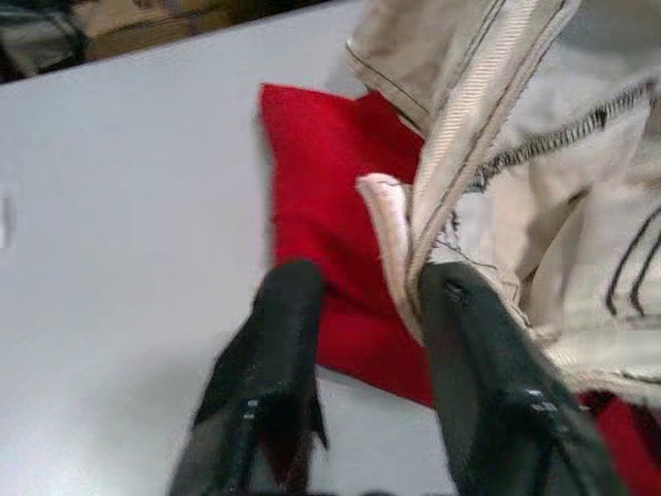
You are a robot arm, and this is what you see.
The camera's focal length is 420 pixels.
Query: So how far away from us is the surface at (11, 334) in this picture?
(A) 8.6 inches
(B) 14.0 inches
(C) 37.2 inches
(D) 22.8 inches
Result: (A) 8.6 inches
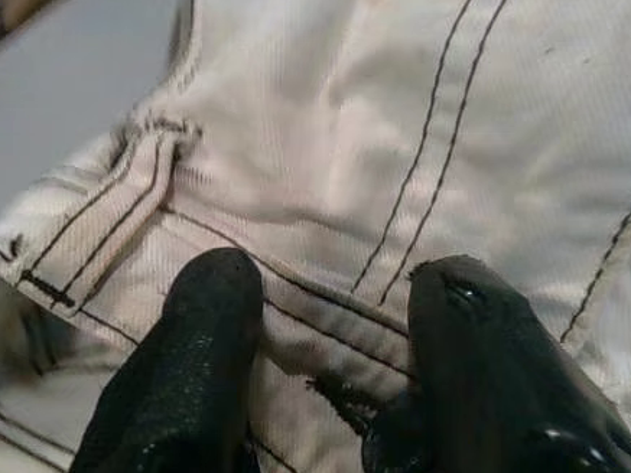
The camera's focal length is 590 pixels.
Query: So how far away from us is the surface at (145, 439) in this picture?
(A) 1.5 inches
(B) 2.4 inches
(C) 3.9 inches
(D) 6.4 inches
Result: (B) 2.4 inches
